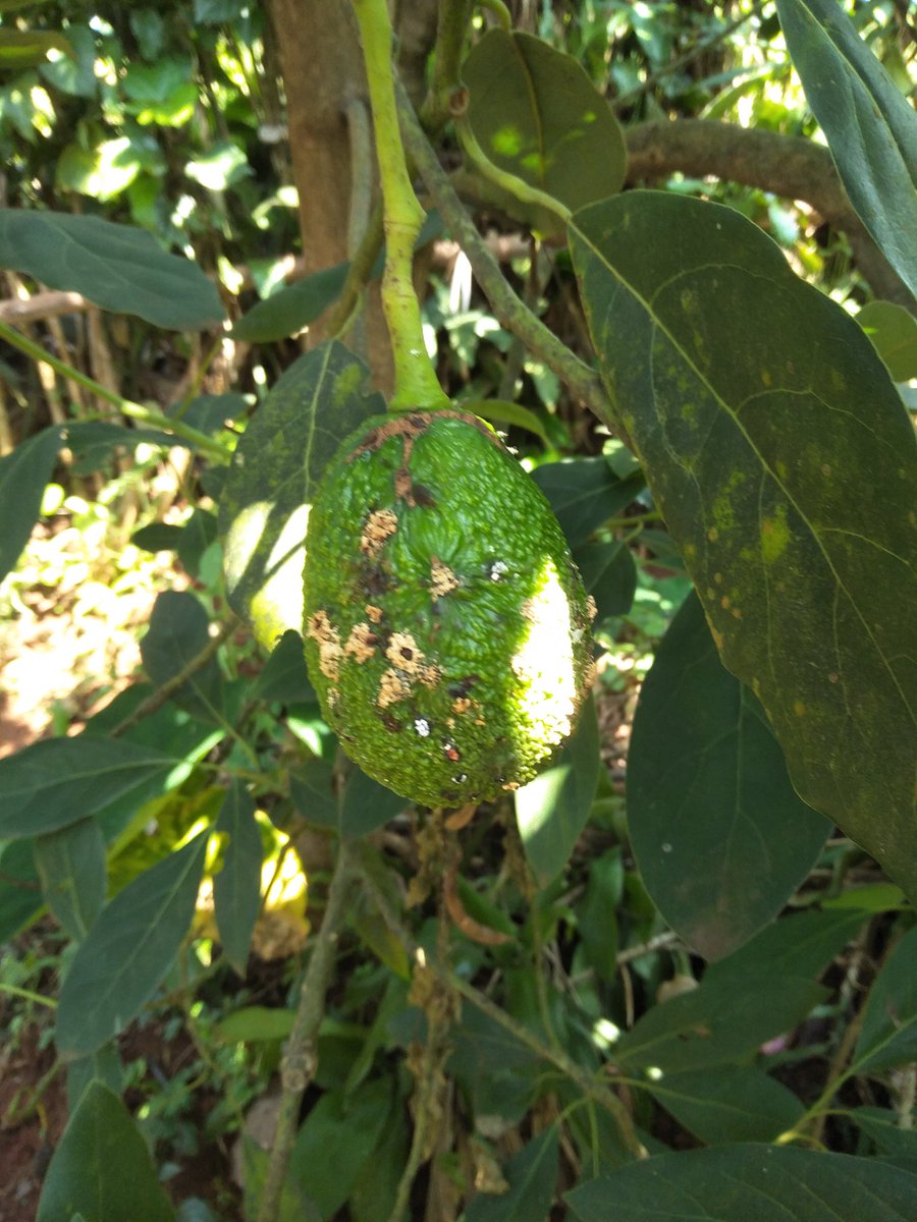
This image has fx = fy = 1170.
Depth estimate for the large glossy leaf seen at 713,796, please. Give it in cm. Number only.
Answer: 37.0
